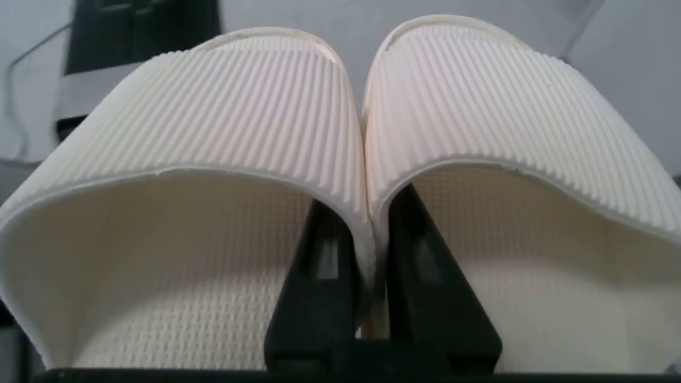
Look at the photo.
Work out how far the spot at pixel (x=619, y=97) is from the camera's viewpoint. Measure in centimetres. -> 54.4 centimetres
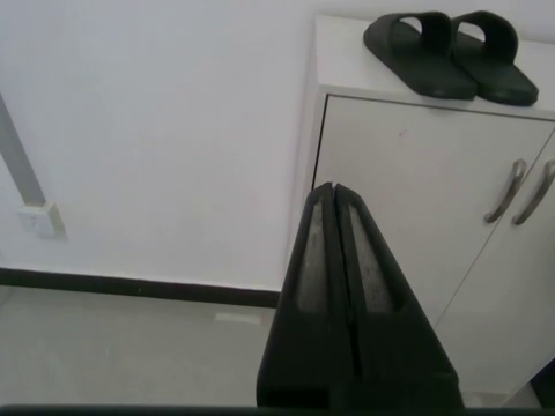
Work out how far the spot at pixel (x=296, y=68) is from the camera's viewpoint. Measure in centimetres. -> 69.6 centimetres
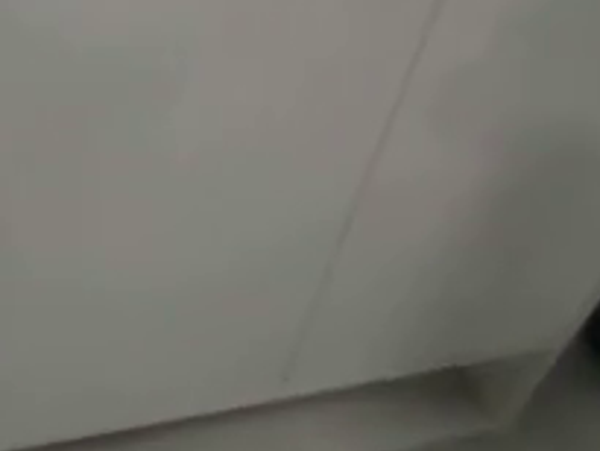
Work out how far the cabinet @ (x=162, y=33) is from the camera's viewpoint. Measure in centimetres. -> 42.8 centimetres
